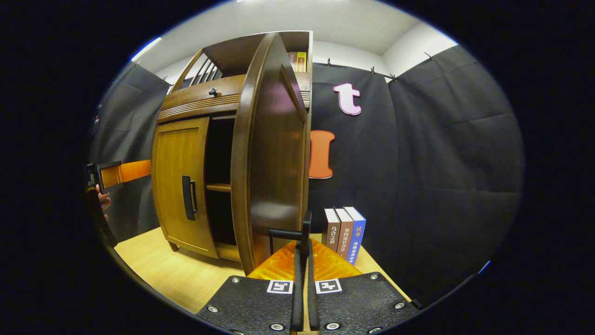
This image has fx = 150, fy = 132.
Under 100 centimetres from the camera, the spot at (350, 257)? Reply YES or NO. YES
